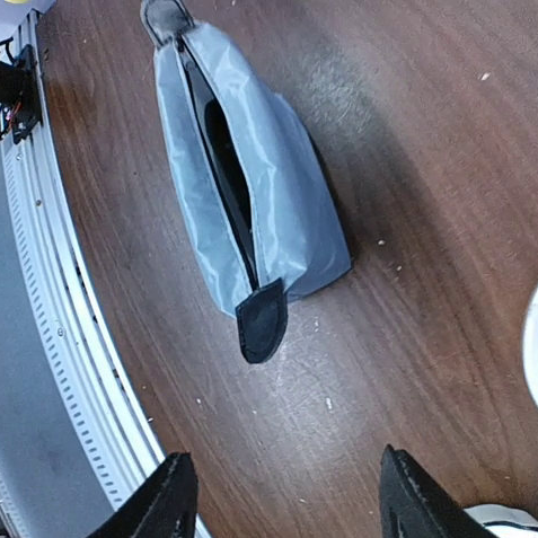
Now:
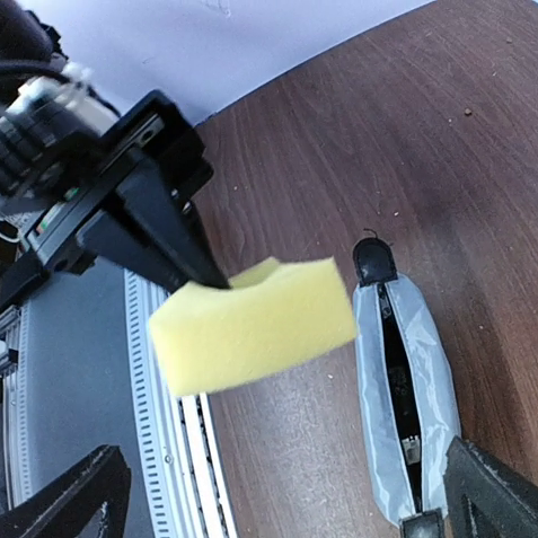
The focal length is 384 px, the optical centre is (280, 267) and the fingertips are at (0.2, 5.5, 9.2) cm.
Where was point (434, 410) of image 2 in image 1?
[257, 152]
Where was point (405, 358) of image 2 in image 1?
[218, 106]
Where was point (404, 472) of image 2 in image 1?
[232, 242]
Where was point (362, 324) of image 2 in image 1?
[163, 85]
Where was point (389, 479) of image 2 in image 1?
[214, 255]
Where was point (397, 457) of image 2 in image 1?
[222, 225]
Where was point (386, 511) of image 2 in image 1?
[218, 299]
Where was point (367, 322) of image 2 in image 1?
[168, 82]
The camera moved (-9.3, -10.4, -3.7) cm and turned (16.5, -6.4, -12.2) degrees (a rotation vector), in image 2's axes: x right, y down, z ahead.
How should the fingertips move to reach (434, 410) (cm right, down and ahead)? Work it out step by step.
Same point in image 1: (257, 152)
Lens distortion: too large to triangulate
Estimated depth ≈ 24.6 cm
Right of the camera ≈ 11.0 cm
Down from the camera ≈ 10.2 cm
Offset = (right, down, depth) − fingertips = (11.0, 10.2, 24.6) − (0.2, 5.5, 9.2) = (10.8, 4.7, 15.4) cm
Between the fingers? no
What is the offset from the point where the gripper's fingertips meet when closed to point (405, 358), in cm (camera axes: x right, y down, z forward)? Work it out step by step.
Same point in image 1: (218, 106)
Lens distortion: too large to triangulate
Estimated depth ≈ 28.3 cm
Right of the camera ≈ 9.7 cm
Down from the camera ≈ 7.1 cm
Offset = (right, down, depth) − fingertips = (9.7, 7.1, 28.3) − (0.2, 5.5, 9.2) = (9.5, 1.6, 19.1) cm
Between the fingers? no
